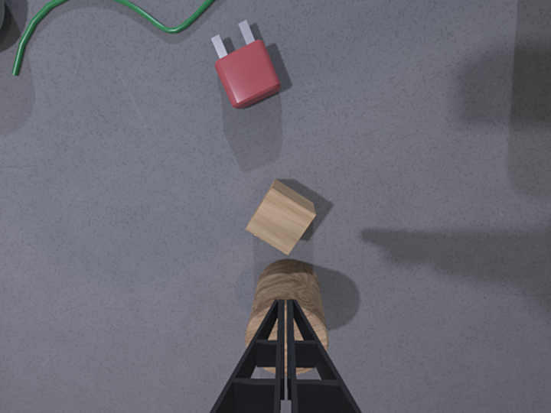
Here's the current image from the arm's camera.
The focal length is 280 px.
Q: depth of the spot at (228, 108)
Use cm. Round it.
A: 23 cm
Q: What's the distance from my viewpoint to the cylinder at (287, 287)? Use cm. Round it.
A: 21 cm
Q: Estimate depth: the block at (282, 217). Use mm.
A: 209 mm
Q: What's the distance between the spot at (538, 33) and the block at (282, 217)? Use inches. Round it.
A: 9 in
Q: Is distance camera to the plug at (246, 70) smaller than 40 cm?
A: yep
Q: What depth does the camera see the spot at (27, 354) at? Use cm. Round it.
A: 31 cm
